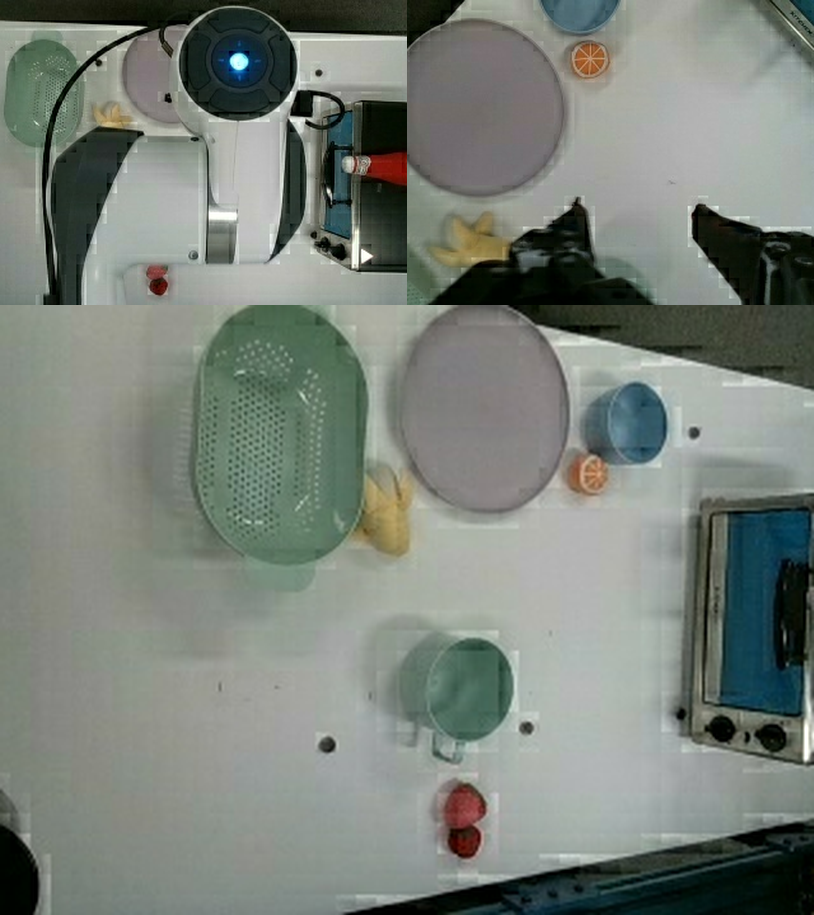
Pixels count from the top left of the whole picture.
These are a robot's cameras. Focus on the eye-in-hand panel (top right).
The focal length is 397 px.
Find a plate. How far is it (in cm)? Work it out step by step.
Position in the image: (475, 106)
Opposite edges: (477, 19), (477, 194)
Size in pixels = 194 - 19 = 175 px
Real size: about 21.0 cm
Distance = focal length * real size / size in pixels = 397 * 21.0 / 175 = 47.6 cm
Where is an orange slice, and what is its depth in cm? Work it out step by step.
Position in the image: (589, 59)
Opposite edges: (571, 59), (608, 59)
Size in pixels = 608 - 571 = 37 px
Real size: about 4.6 cm
Distance = focal length * real size / size in pixels = 397 * 4.6 / 37 = 49.4 cm
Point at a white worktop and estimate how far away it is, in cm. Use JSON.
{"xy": [698, 122], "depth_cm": 50.4}
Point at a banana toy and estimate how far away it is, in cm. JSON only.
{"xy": [466, 241], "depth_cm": 47.6}
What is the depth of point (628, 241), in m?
0.49
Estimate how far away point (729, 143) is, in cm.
50.5
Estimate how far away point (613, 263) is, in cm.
48.6
